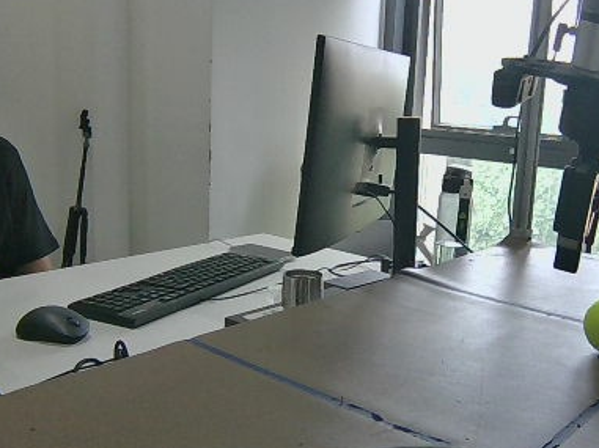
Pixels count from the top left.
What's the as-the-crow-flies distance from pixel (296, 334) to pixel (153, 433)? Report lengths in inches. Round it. 11
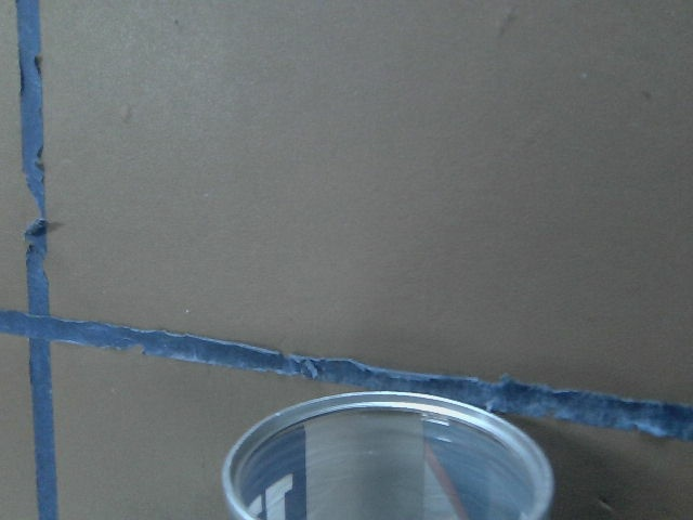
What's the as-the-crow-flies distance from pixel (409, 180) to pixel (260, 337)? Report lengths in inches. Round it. 3
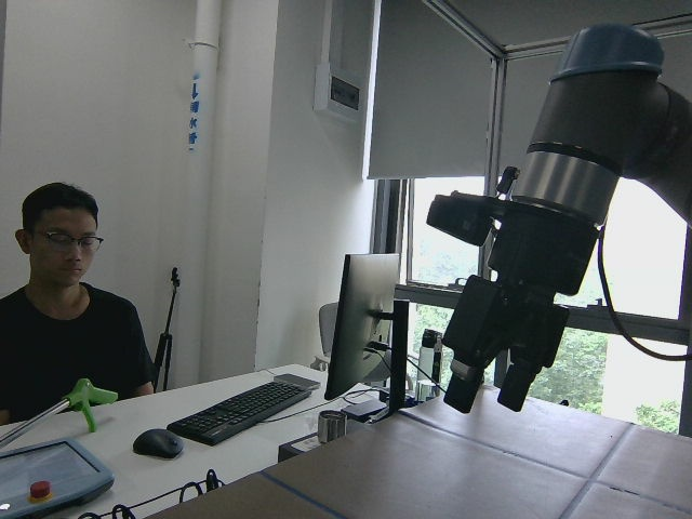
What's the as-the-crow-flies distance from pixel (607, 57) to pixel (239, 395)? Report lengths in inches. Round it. 50
